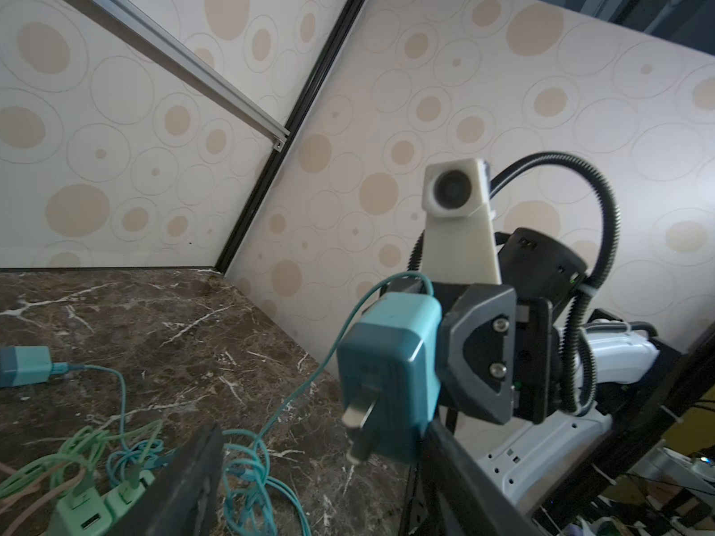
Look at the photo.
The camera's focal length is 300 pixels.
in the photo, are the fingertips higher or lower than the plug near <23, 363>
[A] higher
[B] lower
[B] lower
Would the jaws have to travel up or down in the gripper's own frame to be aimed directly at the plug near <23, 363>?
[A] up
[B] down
[B] down
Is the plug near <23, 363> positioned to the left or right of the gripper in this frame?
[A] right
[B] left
[B] left
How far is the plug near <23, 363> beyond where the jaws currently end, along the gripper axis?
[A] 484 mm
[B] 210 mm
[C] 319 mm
[B] 210 mm
